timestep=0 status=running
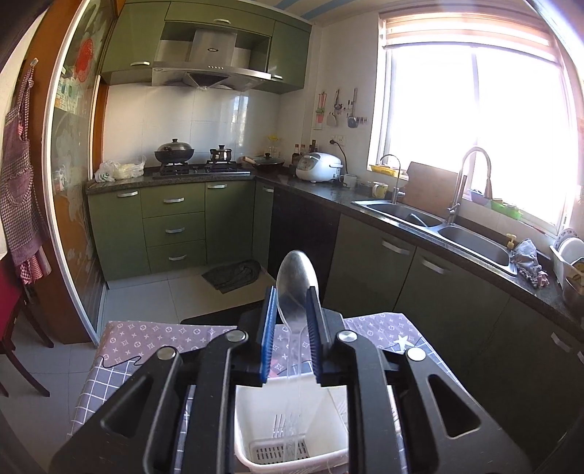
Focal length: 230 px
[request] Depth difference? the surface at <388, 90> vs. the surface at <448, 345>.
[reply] 661 millimetres.
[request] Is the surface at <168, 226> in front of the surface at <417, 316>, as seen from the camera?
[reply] No.
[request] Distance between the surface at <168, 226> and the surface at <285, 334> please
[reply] 1388 millimetres.
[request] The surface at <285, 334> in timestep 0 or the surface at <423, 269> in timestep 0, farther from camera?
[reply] The surface at <423, 269> in timestep 0.
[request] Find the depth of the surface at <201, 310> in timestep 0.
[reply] 1345 millimetres.
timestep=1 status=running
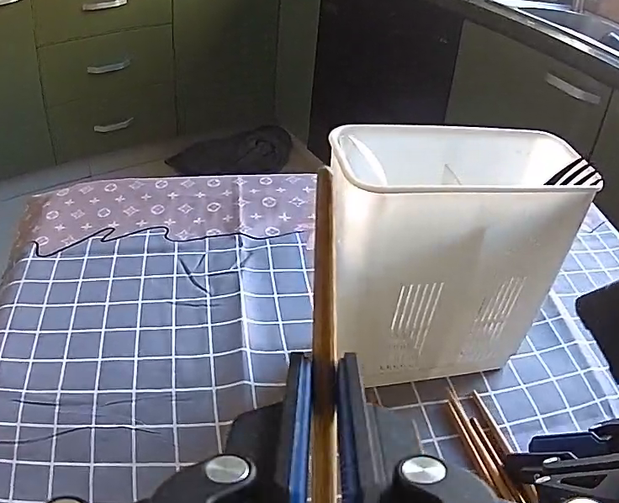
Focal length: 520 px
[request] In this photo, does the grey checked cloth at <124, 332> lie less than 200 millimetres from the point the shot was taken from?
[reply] No.
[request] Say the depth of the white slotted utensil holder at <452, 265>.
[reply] 261 millimetres.
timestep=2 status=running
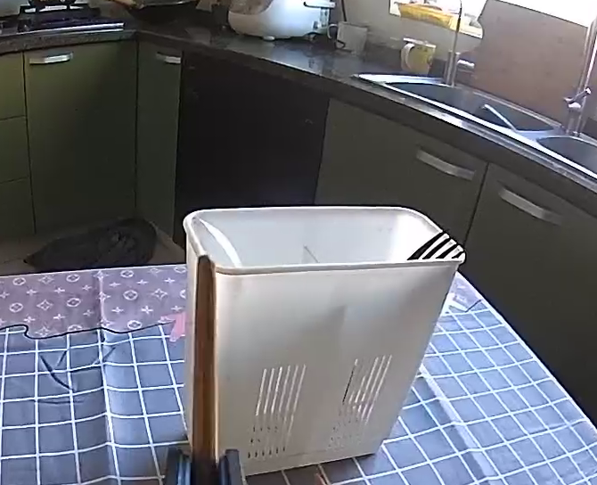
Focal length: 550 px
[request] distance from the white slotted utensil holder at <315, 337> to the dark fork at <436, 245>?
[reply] 87 millimetres.
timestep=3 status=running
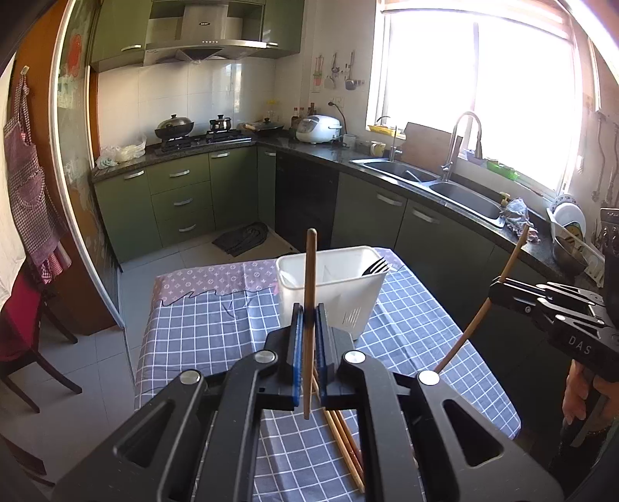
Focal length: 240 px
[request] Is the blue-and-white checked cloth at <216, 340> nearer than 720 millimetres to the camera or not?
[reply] Yes.
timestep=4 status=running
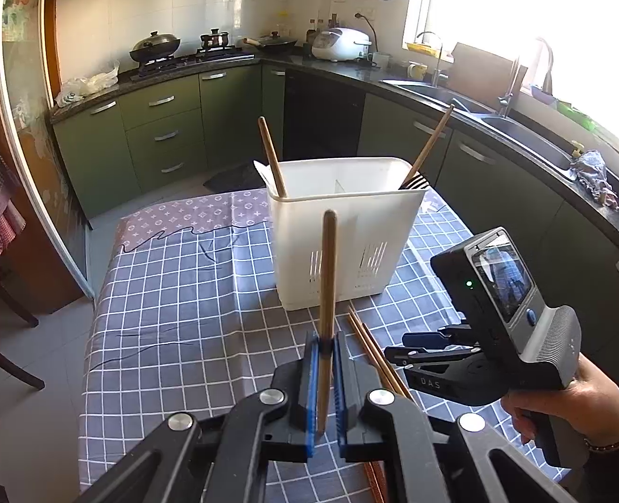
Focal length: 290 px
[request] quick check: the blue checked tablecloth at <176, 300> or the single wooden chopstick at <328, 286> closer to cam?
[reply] The single wooden chopstick.
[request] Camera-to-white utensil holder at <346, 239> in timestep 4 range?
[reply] 264 millimetres.
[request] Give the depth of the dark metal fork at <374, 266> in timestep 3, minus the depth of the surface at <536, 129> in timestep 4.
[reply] -561 millimetres.
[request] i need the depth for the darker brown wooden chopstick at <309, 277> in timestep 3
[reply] 118 millimetres.
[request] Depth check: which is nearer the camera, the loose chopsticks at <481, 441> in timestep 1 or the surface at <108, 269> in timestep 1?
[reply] The loose chopsticks at <481, 441> in timestep 1.
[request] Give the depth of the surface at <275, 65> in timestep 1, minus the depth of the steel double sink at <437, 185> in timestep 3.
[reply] 883 millimetres.
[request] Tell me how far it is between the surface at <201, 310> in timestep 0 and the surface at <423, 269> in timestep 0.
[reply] 1292 millimetres.
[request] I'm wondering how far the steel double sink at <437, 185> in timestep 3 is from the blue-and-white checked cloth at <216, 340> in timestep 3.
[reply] 1134 millimetres.
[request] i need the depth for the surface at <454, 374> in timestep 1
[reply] 336 millimetres.
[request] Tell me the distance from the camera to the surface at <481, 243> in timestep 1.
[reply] 254 millimetres.
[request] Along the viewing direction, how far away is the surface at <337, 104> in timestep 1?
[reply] 1611 millimetres.
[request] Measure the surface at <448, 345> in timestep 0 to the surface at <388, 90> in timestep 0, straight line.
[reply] 1630 millimetres.
